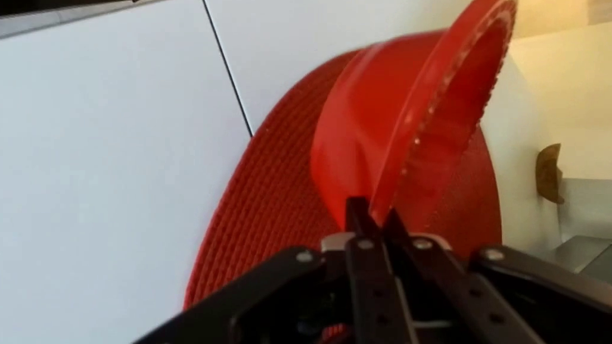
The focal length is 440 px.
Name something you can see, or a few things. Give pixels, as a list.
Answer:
- bowl (393, 111)

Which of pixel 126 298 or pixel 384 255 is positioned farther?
pixel 126 298

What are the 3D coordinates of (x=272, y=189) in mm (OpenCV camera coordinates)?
(-17, 9, 219)

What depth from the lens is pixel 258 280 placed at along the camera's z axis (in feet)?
0.36

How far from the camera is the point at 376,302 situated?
0.10 meters

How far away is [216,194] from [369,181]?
0.07 meters

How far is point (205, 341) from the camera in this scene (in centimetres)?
8.9

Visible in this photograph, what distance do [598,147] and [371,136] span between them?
60.7cm

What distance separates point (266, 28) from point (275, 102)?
0.04 meters

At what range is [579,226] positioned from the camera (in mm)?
590

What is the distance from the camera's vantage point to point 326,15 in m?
0.25

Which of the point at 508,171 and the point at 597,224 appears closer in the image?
the point at 508,171

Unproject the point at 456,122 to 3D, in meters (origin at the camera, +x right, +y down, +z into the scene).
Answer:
(0.076, -0.025, 0.224)

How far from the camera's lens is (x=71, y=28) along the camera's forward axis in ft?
0.51

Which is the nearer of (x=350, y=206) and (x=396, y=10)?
(x=350, y=206)

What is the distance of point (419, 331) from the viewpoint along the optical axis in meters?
0.10

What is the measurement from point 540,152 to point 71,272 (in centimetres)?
52.5

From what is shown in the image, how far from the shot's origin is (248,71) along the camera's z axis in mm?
208
